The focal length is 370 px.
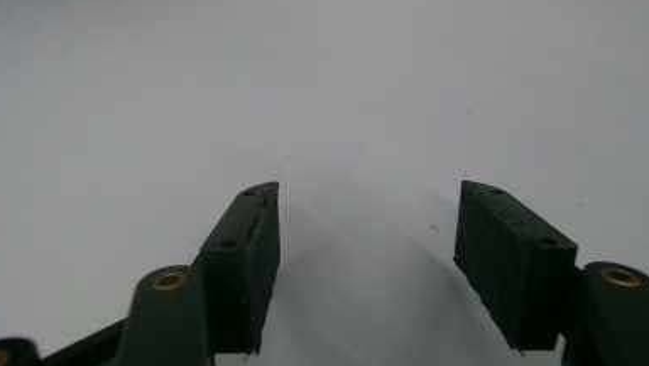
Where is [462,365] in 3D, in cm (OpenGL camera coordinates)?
(4.0, -5.3, -10.5)

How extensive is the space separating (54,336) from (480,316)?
0.401ft

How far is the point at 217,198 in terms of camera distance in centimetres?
13.4

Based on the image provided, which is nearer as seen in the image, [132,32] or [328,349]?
[328,349]

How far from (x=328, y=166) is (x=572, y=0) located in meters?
0.180

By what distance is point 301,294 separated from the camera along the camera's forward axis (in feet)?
0.356

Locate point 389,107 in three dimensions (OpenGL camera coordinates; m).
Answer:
(0.028, 0.033, -0.158)

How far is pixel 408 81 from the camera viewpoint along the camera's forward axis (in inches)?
6.52

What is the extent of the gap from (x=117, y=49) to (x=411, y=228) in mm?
158

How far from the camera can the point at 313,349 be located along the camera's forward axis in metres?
0.108

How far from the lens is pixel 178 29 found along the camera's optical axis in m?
0.185

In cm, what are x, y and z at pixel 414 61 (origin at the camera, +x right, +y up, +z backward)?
(4.3, 5.8, -17.3)

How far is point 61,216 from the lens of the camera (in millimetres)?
127

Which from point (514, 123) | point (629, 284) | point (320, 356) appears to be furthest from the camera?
point (514, 123)

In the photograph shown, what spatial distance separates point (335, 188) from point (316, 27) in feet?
0.313

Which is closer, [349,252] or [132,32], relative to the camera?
[349,252]

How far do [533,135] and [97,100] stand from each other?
184 millimetres

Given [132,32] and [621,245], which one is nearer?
[621,245]

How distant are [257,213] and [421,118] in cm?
9.7

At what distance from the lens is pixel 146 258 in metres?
0.121

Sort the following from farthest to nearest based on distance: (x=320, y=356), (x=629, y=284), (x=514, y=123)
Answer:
(x=514, y=123) > (x=320, y=356) > (x=629, y=284)

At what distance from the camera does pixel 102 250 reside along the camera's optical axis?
0.395 ft

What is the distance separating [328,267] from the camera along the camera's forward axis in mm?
121
